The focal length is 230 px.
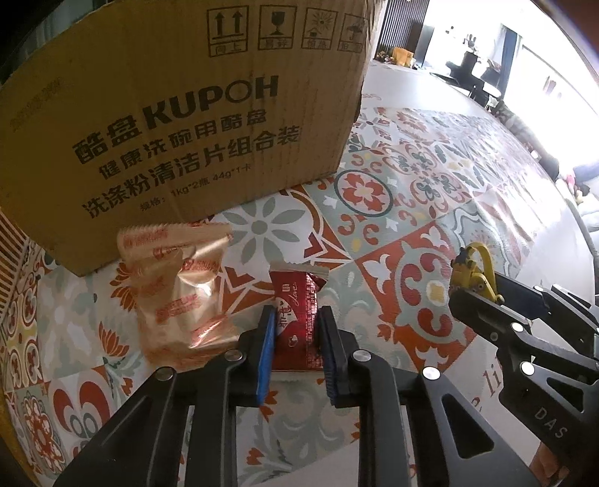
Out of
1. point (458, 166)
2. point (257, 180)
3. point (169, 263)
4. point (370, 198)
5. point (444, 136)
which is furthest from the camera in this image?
point (444, 136)

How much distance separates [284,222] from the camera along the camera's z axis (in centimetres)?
15.8

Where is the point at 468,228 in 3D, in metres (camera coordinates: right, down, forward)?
(0.166, -0.026, 0.177)

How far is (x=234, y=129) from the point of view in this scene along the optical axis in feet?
0.332

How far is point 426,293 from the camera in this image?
141 millimetres

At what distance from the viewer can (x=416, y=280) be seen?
5.72 inches

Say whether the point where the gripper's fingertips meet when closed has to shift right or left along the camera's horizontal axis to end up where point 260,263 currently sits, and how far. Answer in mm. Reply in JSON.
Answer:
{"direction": "left", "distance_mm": 22}

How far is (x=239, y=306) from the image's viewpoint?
0.420 ft

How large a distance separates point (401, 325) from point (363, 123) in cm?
23.2

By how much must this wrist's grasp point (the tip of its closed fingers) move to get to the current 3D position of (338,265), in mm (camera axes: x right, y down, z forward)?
(27, -28, 15)

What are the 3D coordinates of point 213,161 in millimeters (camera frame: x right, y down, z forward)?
(-45, -51, 113)

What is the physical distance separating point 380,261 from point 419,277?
3.3 cm

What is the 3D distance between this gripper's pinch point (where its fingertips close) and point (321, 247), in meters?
0.048

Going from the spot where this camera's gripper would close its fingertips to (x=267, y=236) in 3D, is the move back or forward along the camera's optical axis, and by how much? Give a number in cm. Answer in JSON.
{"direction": "forward", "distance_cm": 2.1}

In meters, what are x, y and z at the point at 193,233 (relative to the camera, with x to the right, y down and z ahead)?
(-0.052, -0.011, 0.108)

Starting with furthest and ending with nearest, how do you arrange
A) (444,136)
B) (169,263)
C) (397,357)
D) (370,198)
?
1. (444,136)
2. (370,198)
3. (397,357)
4. (169,263)

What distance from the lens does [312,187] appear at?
176mm

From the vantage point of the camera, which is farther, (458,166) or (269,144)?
(458,166)

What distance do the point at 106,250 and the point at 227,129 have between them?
0.366 feet

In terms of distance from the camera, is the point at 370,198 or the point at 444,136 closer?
the point at 370,198

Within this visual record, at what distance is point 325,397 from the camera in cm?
10.8

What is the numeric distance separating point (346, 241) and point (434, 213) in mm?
96

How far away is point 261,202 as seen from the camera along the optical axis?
165 millimetres

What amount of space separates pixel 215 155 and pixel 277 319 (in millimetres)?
92

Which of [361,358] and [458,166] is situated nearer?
[361,358]

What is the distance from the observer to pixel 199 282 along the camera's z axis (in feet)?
0.330

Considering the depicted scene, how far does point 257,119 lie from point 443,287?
163 millimetres
